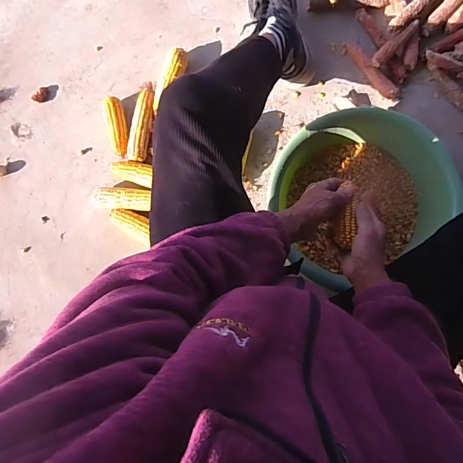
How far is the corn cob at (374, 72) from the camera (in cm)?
80.2
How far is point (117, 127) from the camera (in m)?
0.823
